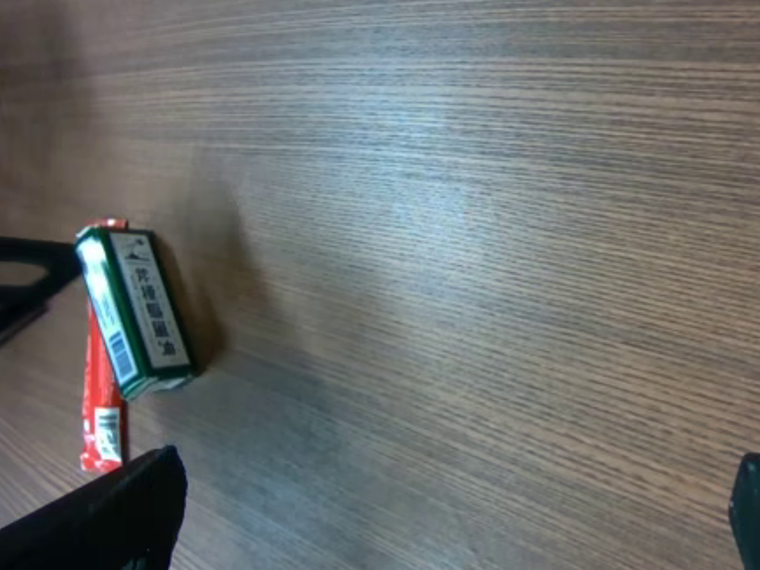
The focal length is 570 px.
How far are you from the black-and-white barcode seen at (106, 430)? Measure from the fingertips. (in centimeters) 33.1 centimetres away.
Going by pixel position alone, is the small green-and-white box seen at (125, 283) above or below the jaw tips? The small green-and-white box seen at (125, 283) appears above the jaw tips in the 2D image.
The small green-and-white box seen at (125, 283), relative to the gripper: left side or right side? I'm going with left.
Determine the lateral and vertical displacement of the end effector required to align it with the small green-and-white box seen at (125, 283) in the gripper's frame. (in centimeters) Move the gripper 18.0 centimetres to the left and 6.1 centimetres down.
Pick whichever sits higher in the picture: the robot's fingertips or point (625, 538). The robot's fingertips are higher in the picture.
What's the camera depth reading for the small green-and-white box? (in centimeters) Approximately 30.4 centimetres.
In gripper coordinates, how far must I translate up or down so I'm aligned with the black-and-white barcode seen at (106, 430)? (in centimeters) The up/down move of the end effector in its own frame that lines it up with the black-and-white barcode seen at (106, 430) is 15.8 centimetres down.
